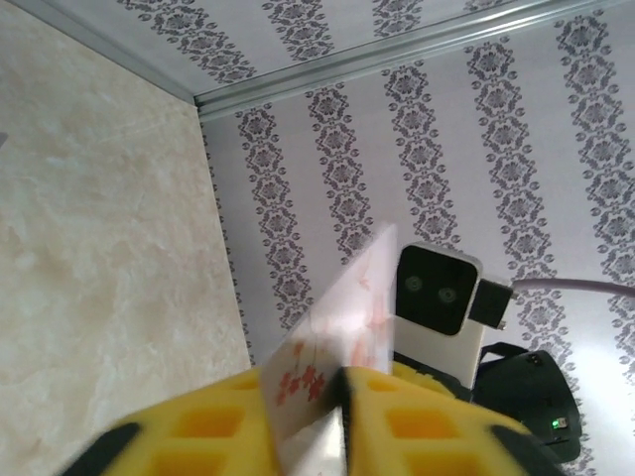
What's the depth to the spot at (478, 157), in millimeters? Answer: 631 millimeters
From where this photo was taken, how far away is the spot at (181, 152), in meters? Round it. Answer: 0.55 meters
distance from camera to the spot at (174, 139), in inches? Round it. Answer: 21 inches
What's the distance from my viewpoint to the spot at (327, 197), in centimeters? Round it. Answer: 69 centimeters
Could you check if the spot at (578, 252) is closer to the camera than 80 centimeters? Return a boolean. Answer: True
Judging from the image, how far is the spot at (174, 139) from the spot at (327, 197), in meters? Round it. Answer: 0.27 meters
